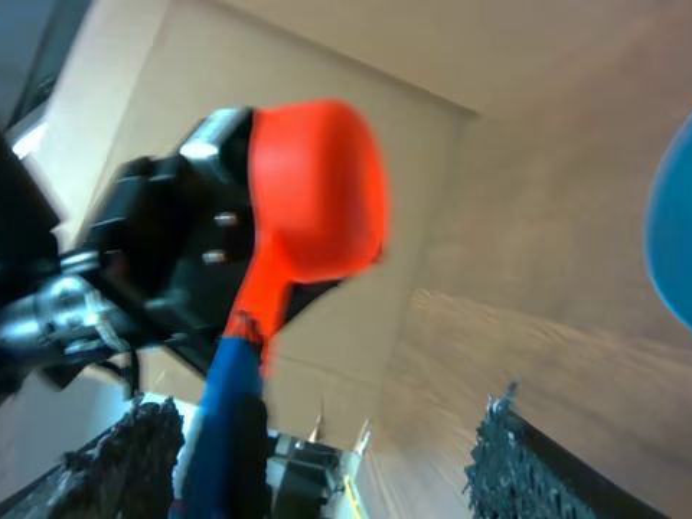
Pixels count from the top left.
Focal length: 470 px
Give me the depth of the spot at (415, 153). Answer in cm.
98.2 centimeters
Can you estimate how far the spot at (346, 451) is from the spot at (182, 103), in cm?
79.7 centimeters
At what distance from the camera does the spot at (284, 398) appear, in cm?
95.8 centimeters
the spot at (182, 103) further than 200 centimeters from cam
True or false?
false
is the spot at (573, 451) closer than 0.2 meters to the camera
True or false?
false
